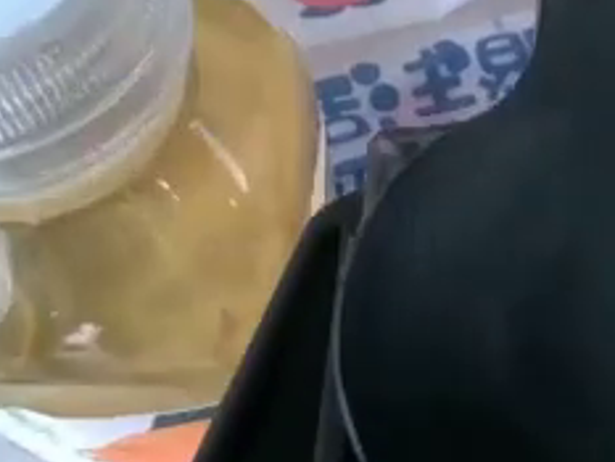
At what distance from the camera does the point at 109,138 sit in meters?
0.109

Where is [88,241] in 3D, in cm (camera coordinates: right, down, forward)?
(-2.9, 0.1, 12.1)

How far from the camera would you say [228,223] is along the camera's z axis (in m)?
0.124

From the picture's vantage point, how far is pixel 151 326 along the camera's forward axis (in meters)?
0.125

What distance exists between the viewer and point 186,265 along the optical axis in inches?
4.89

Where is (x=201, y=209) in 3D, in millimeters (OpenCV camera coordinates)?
(-14, -3, 123)

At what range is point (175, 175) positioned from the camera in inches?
4.80

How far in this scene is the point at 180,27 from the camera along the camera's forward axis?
0.367 ft

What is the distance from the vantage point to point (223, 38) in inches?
5.01

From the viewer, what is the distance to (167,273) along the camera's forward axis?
12.4cm

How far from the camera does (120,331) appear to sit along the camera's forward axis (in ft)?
0.405
